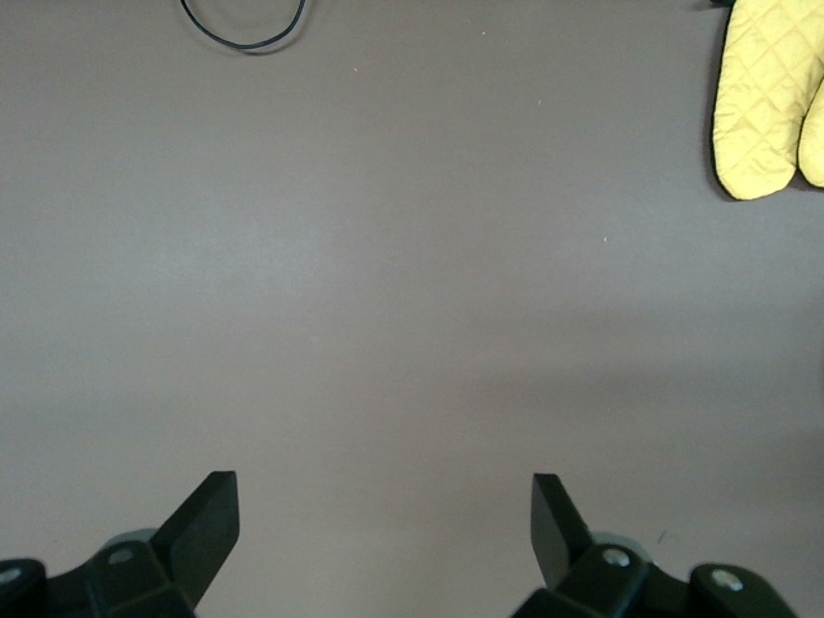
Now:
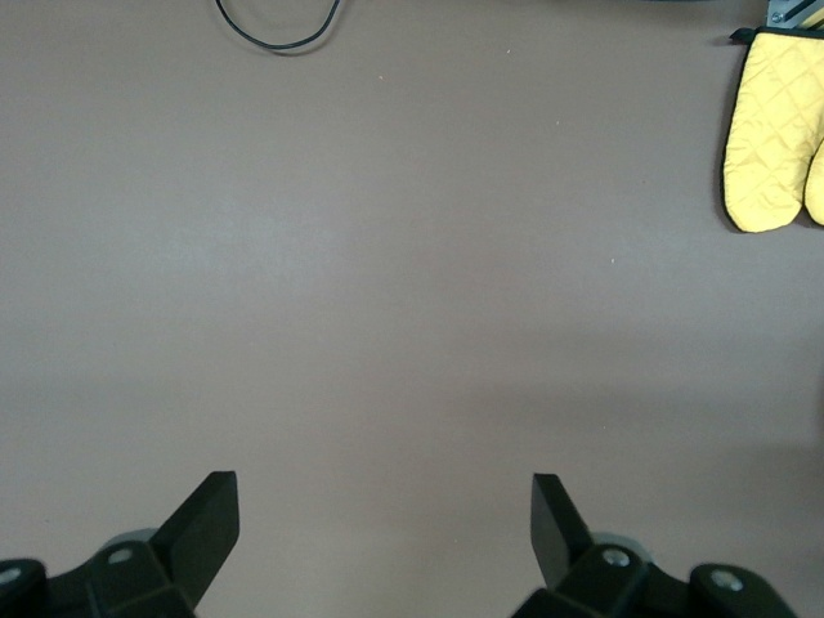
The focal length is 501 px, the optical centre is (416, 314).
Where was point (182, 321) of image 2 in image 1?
[173, 331]
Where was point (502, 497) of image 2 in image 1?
[510, 487]
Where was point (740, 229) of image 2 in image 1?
[734, 198]
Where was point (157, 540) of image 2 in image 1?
on the gripper
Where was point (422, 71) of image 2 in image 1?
[397, 60]
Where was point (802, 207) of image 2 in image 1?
[797, 170]
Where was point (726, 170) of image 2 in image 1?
[716, 138]
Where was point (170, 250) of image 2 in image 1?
[156, 261]
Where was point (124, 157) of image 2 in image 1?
[102, 170]
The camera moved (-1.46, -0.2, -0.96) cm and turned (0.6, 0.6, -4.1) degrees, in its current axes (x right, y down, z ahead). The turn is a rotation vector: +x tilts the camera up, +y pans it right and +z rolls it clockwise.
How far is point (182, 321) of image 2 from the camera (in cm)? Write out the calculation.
Same point in image 1: (173, 331)
Lens distortion: small
With the camera's turn undone = (173, 331) rotated by (-0.6, -0.6, 4.1) degrees = (166, 319)
Shift in x = 166 - 182 = -16 px
Pixels from centre = 166 - 416 = -250 px
Depth = (focal length * move right - pixels from centre * move ahead) / shift = (501 * (-1.46) - (-250) * (-0.96)) / (-16) = (-731.46 - 240) / (-16) = -971.46 / (-16) = 60.7 cm
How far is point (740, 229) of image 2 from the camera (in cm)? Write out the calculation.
Same point in image 1: (734, 198)
Lens distortion: small
With the camera's turn undone = (734, 198) rotated by (-0.6, -0.6, 4.1) degrees = (733, 227)
Shift in x = 733 - 740 = -7 px, too small to triangulate
Depth ≈ 59.0 cm
